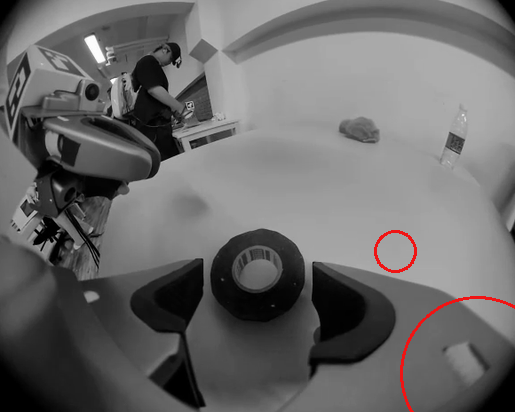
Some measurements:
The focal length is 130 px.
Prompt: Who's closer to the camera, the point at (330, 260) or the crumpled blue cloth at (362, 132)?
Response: The point at (330, 260)

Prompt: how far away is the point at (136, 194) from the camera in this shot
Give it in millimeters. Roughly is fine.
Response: Around 258 mm

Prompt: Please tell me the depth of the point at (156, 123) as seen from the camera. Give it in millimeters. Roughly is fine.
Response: Around 862 mm

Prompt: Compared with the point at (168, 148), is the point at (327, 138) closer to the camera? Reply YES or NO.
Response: YES

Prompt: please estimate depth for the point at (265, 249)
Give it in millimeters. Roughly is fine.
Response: Around 107 mm

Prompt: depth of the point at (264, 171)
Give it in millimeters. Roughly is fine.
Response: Around 259 mm

